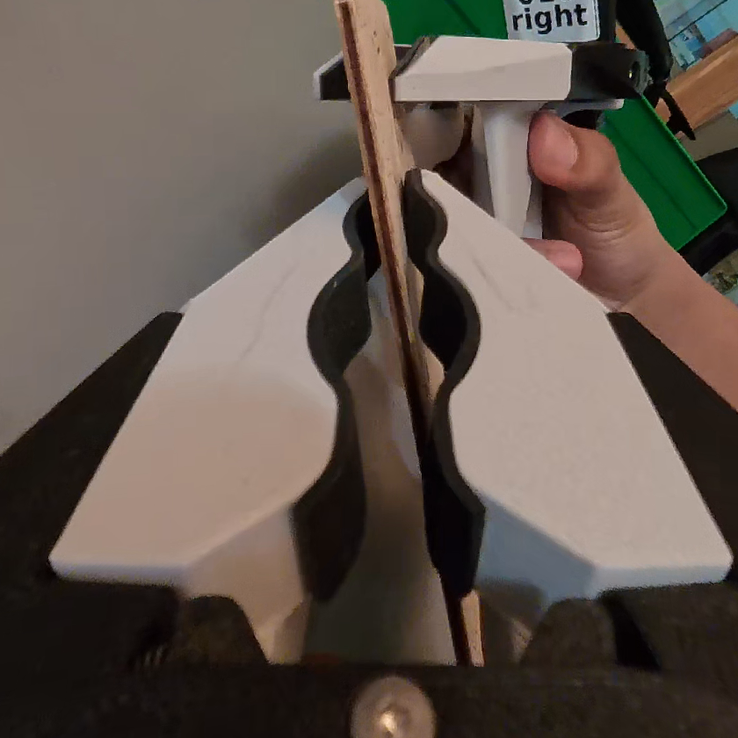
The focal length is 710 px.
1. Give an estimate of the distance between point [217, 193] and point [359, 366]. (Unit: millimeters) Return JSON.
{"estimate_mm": 69}
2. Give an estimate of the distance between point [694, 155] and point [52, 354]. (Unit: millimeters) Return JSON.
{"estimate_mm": 3863}
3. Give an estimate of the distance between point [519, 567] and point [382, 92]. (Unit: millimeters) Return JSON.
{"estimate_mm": 85}
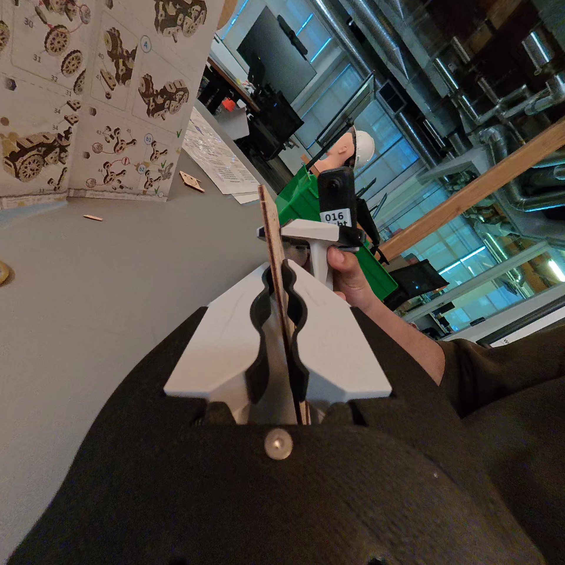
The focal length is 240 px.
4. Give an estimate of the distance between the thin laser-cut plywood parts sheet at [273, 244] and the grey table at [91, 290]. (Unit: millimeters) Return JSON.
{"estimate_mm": 103}
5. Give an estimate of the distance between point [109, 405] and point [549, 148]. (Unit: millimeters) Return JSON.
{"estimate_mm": 3353}
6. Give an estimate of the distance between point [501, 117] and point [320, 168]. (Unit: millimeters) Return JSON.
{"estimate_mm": 3054}
